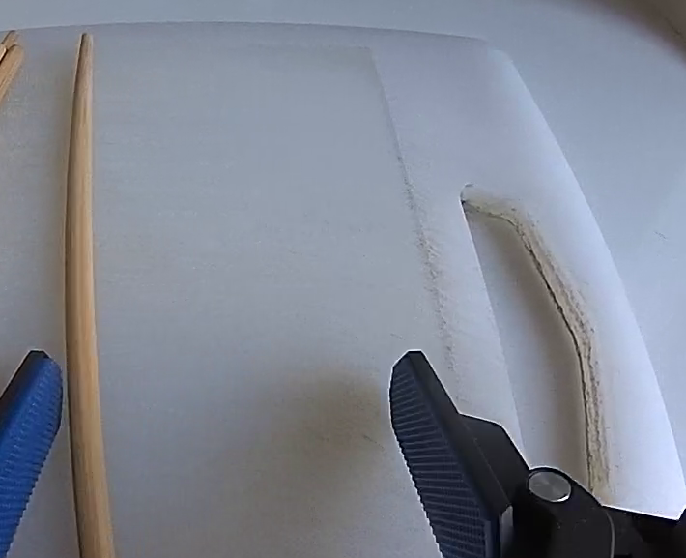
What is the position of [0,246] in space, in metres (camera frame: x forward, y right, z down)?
(0.135, -0.088, -0.007)

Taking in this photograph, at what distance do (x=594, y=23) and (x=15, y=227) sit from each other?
0.967ft

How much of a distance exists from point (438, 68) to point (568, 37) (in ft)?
0.343

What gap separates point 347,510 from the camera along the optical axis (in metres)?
0.114

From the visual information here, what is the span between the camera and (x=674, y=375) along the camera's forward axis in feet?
0.510

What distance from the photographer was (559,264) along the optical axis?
162 millimetres

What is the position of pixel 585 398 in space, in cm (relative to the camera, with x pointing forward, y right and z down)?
(13.9, 6.2, 3.0)

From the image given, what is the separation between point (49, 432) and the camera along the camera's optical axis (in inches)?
3.98

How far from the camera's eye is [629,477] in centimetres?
12.7

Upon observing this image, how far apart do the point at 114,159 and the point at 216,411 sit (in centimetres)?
8.3

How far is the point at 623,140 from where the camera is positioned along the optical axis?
0.721 feet

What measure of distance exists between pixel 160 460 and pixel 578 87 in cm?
22.2

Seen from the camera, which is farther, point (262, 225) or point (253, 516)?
point (262, 225)

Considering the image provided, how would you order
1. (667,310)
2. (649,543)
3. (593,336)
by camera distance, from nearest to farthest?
(649,543) → (593,336) → (667,310)

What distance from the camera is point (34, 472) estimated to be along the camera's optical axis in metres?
0.091

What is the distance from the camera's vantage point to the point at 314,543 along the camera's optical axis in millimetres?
109

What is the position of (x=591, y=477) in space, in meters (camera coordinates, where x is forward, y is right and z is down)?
(0.126, 0.060, 0.046)

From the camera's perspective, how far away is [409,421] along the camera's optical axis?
112 millimetres

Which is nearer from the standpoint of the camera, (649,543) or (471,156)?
(649,543)

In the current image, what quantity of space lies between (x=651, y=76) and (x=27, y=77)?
28.2 centimetres

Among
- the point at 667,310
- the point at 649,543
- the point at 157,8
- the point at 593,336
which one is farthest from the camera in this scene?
the point at 157,8

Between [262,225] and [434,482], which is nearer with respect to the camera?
[434,482]

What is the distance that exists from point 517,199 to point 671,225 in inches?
2.82
